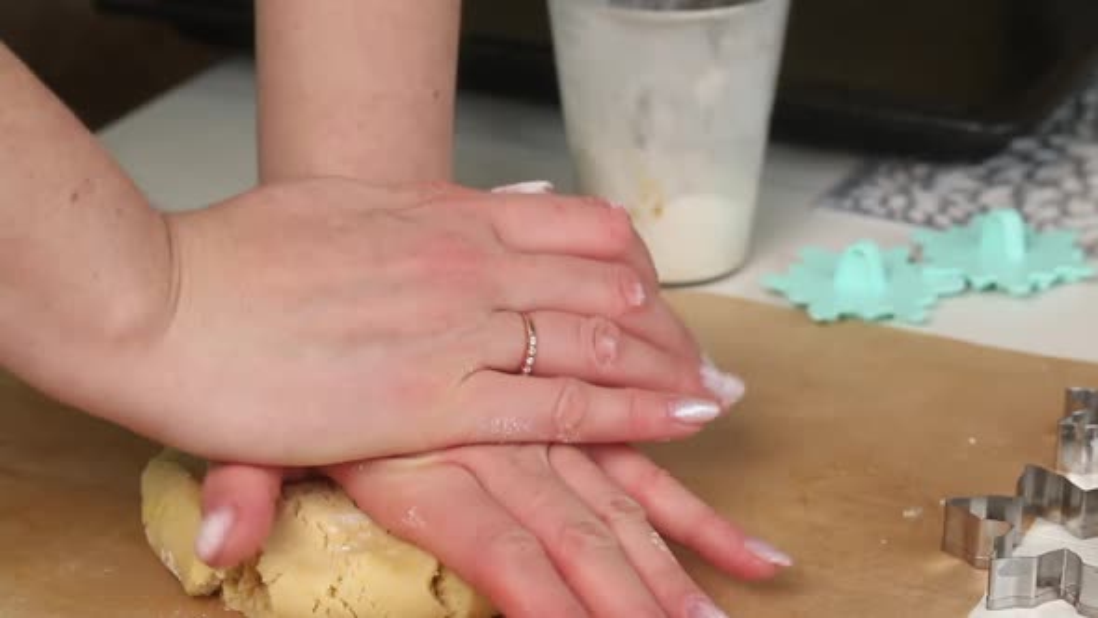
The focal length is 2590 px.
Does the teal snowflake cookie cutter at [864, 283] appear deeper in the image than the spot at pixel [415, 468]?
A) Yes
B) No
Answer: A
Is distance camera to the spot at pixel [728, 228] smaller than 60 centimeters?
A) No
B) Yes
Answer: A
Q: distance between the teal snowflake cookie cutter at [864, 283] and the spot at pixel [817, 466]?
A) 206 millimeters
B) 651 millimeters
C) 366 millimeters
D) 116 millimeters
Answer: D
